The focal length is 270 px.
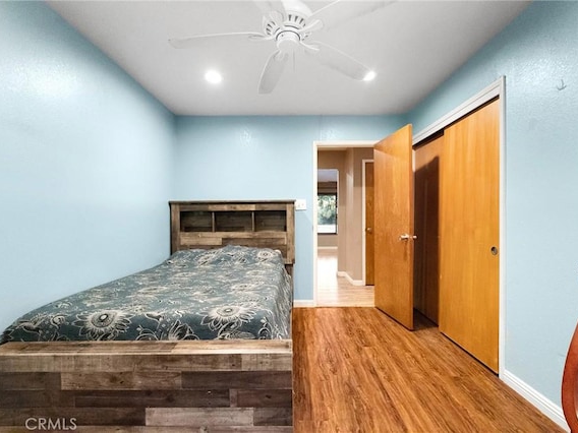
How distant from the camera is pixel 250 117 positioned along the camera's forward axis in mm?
3270

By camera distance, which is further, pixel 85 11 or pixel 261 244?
pixel 261 244

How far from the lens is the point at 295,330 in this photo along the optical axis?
256cm

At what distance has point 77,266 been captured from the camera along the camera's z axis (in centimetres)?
175

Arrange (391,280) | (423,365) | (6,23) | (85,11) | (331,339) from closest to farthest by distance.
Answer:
(6,23) → (85,11) → (423,365) → (331,339) → (391,280)

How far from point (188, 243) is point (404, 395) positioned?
250 cm

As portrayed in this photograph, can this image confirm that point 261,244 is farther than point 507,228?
Yes

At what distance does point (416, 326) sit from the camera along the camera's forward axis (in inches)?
106

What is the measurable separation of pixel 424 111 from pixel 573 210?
185cm

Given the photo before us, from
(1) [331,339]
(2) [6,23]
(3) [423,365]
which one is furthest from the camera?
(1) [331,339]

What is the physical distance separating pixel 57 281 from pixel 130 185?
0.97 metres

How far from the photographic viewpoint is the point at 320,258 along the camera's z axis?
740 cm

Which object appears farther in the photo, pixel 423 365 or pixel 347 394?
pixel 423 365

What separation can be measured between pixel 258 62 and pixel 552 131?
1934 millimetres

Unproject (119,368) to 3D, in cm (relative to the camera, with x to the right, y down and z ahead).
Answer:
(-71, 64, 113)

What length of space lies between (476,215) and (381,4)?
164 cm

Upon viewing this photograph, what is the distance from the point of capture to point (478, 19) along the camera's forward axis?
167cm

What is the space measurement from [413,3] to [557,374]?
7.12 ft

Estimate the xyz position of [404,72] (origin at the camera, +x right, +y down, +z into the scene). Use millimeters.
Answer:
(991, -1233, 2297)

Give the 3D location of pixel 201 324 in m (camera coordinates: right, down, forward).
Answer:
(-0.41, 0.51, 1.26)

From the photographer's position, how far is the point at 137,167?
7.97 ft

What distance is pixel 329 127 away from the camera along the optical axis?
329cm

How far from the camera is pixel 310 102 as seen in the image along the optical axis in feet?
9.43
